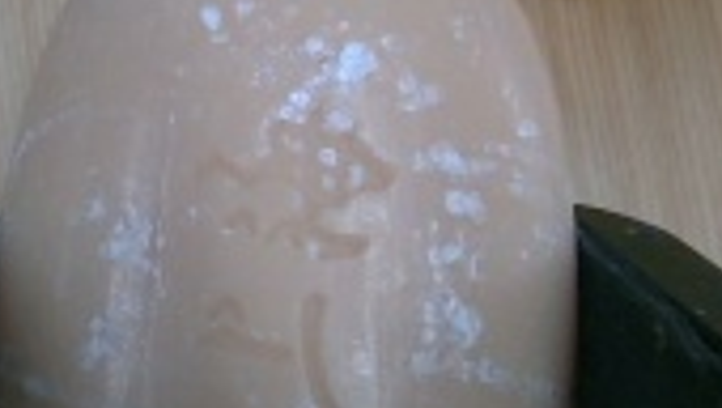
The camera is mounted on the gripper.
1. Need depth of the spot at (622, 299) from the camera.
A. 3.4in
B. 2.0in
A
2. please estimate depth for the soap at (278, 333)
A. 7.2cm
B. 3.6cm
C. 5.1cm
A
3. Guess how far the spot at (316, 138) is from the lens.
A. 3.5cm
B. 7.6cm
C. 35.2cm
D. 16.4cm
B
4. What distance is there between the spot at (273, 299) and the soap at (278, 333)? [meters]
0.003m.
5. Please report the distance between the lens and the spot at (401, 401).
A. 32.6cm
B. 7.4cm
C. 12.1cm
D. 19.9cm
B
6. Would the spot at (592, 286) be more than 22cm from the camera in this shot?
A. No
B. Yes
A
